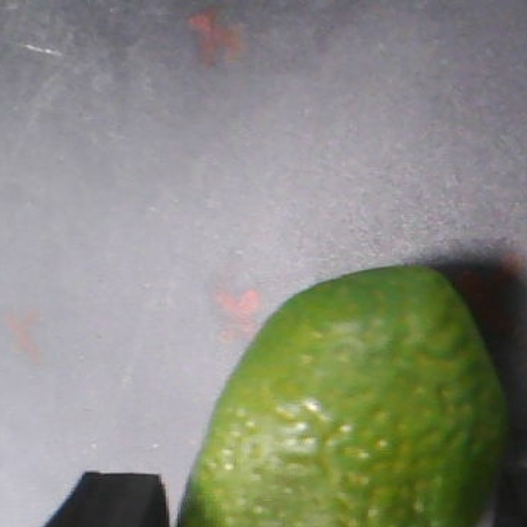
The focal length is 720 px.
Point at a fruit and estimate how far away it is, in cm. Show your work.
Location: (335, 499)
Opposite edges: (208, 431), (472, 524)
Size in the image = sqrt((472 - 208)^2 + (524 - 431)^2) = 280 px
Physical size: about 4.5 cm
Depth = focal length * physical size / size in the image = 720 * 4.5 / 280 = 11.6 cm
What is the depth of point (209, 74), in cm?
16.9
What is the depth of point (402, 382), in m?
0.105
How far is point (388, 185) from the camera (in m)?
0.155
